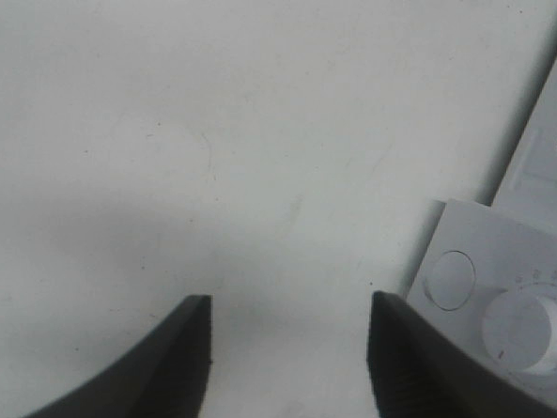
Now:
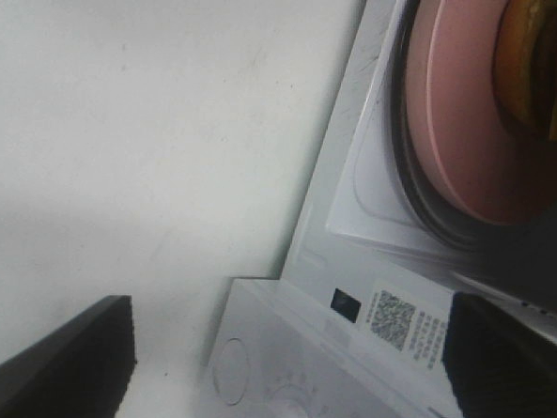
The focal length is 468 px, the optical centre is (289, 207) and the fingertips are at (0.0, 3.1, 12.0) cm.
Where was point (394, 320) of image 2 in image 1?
out of view
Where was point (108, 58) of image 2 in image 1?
out of view
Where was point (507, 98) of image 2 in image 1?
out of view
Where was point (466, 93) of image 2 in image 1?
out of view
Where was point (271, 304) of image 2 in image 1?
[505, 215]
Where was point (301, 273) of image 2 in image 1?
[522, 196]
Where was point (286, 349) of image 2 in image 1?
[529, 251]
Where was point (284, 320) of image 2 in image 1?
[525, 226]
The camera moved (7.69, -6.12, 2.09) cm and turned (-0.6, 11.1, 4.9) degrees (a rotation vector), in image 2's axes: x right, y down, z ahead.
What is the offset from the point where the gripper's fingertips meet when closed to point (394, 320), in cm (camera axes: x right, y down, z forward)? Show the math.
Match in image 1: out of view, so can't triangulate
Depth ≈ 19.1 cm
Right of the camera = (x - centre x) · depth / focal length = (394 - 289) · 19.1 / 468 = 4.3 cm
Down from the camera = (y - centre y) · depth / focal length = (320 - 207) · 19.1 / 468 = 4.6 cm
From the fingertips = (right, down, depth) - fingertips = (4.3, 4.6, 19.1) - (0.0, 3.1, 12.0) = (4.3, 1.5, 7.1) cm
Between the fingers? no
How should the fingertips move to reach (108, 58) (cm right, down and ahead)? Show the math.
Match in image 1: out of view, so can't triangulate
Depth ≈ 24.6 cm
Right of the camera ≈ -9.4 cm
Down from the camera ≈ -7.7 cm
From the fingertips = (right, down, depth) - fingertips = (-9.4, -7.7, 24.6) - (0.0, 3.1, 12.0) = (-9.4, -10.8, 12.6) cm
Between the fingers? no
